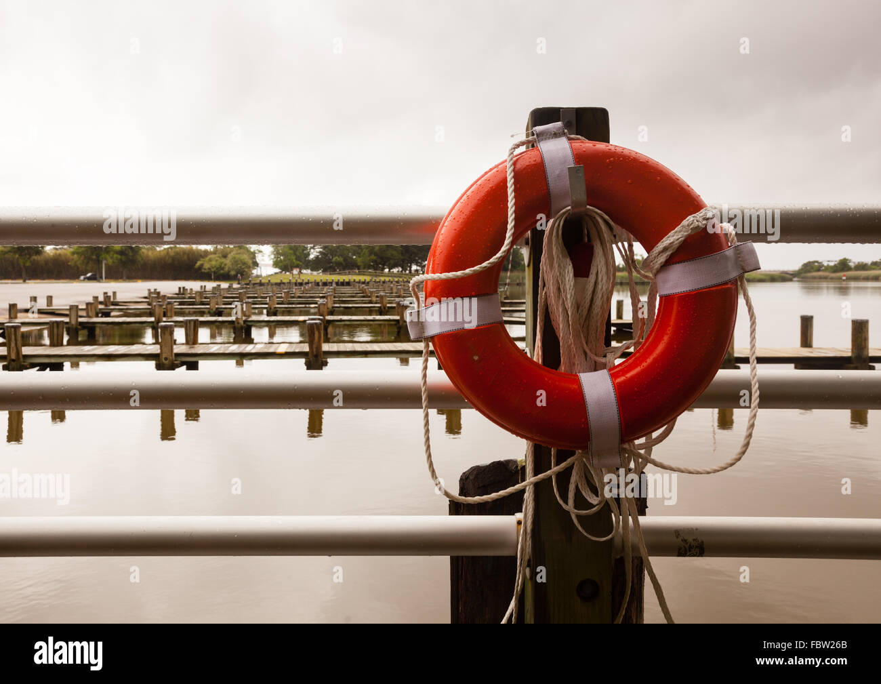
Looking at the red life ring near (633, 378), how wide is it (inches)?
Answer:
23.9 in
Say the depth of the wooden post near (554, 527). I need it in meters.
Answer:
1.701 m
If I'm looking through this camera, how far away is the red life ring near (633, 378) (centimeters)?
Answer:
156.8 cm
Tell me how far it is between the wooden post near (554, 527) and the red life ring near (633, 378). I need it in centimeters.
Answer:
37.3 cm
